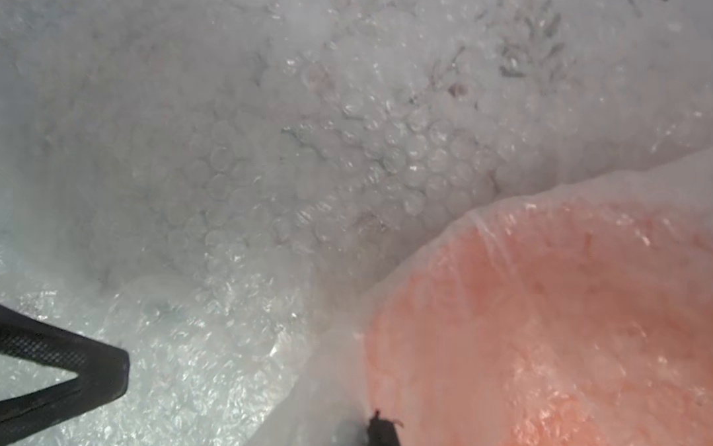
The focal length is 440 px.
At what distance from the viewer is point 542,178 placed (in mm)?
179

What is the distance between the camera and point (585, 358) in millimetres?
173

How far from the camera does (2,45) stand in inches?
8.90

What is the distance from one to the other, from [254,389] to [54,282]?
11.3cm

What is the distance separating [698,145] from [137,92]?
244 mm

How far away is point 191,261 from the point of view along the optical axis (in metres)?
0.211

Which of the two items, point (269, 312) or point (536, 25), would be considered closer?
point (536, 25)

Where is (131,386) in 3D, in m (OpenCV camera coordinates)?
(-0.108, 0.072, 0.220)

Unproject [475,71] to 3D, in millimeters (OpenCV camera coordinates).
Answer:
(50, -60, 182)

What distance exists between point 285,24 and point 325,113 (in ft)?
0.139

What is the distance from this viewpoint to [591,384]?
173 millimetres

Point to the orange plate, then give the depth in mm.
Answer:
[631, 391], 170 mm

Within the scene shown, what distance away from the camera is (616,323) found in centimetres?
17.1

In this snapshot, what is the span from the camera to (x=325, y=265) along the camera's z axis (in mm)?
199

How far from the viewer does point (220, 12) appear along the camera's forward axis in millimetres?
203

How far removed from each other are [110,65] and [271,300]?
0.132m
